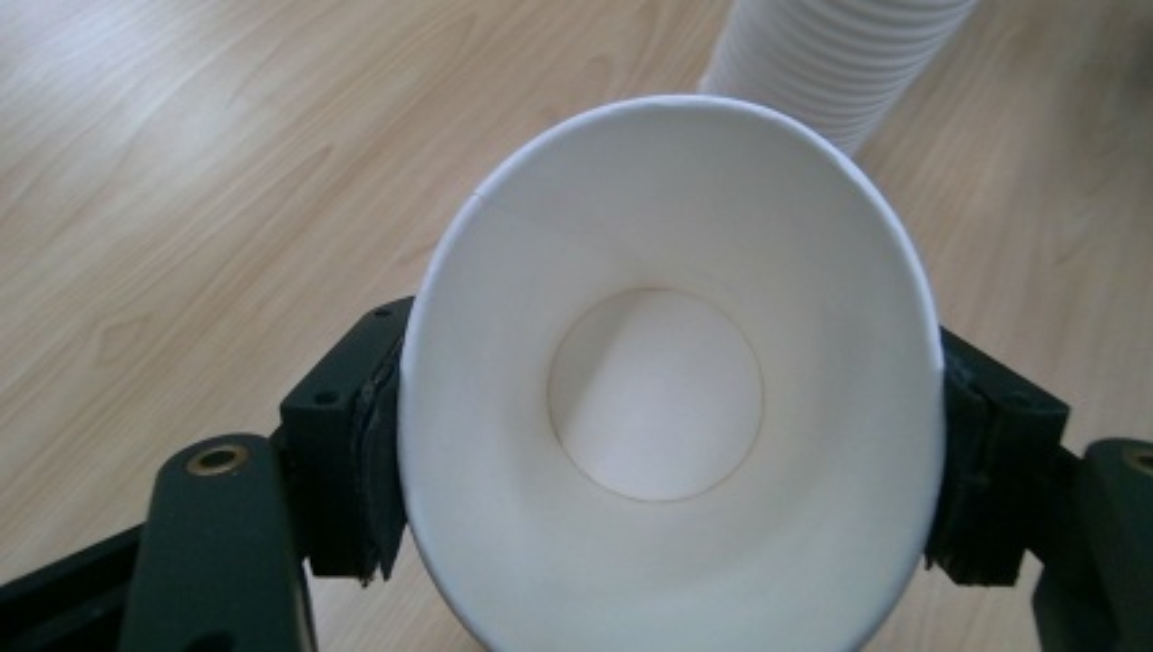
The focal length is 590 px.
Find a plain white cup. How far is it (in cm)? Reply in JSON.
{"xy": [675, 446], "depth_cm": 11.2}
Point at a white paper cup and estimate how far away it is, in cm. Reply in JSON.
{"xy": [822, 61], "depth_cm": 19.3}
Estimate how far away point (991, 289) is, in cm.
24.7
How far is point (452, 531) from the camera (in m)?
0.08
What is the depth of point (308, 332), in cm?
20.6
